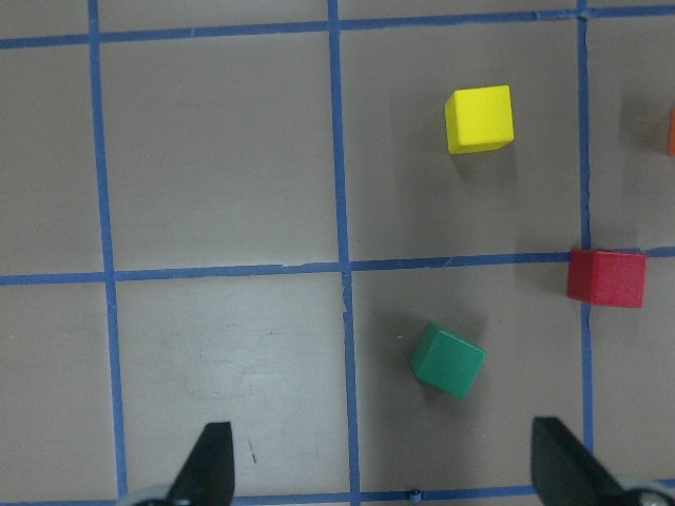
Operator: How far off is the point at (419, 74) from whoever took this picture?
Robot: 48.3 cm
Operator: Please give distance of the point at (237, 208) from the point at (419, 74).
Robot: 22.3 cm
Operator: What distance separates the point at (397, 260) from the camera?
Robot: 49.1 cm
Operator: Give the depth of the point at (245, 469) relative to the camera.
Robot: 50.2 cm
